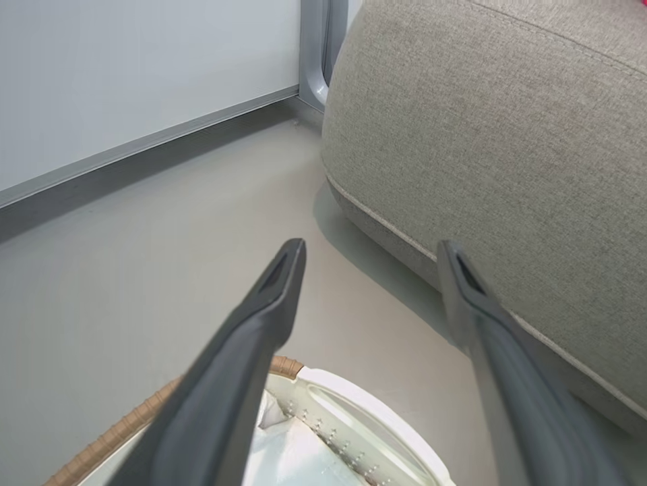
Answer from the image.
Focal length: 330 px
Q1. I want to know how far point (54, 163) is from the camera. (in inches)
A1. 16.0

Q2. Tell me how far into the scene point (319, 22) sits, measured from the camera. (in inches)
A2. 21.3

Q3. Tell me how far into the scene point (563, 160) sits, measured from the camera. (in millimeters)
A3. 203

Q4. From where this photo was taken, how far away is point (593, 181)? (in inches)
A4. 7.7

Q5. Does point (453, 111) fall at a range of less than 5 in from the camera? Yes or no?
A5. no

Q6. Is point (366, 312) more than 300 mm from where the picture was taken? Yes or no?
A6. yes

